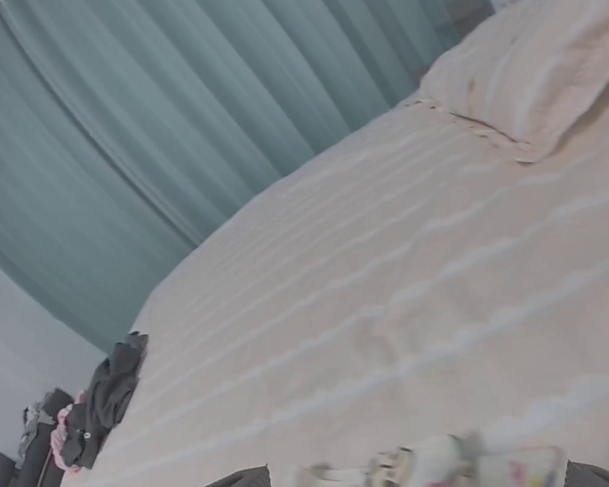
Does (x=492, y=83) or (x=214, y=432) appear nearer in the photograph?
(x=214, y=432)

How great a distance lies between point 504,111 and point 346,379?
0.397 m

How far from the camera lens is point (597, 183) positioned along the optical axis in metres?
0.210

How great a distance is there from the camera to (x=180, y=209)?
5.877 ft

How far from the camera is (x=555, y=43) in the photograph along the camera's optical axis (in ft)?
0.982

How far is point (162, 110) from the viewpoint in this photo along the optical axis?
154.6cm

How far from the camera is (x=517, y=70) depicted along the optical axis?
1.137 feet

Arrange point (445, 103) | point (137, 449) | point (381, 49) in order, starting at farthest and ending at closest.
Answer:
point (381, 49) → point (445, 103) → point (137, 449)

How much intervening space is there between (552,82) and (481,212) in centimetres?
21.8

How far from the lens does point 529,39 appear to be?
1.126 feet

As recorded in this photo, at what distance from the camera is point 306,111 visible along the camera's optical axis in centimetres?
147.3

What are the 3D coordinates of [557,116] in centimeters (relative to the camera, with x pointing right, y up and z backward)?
(29.1, 17.9, -30.1)

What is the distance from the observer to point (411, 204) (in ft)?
1.327

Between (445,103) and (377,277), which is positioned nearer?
(377,277)

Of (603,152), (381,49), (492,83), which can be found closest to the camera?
(603,152)

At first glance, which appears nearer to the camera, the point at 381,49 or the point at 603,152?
the point at 603,152

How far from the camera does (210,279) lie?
88.0 cm

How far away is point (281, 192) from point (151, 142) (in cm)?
96.6

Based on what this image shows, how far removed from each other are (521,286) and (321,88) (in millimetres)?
1428

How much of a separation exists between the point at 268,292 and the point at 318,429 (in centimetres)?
30.3

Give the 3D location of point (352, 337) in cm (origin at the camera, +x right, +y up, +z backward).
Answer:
(4.2, -8.5, -27.5)

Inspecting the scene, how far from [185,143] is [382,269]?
1.550m

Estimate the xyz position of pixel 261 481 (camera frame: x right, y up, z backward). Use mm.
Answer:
(-18, -70, -81)
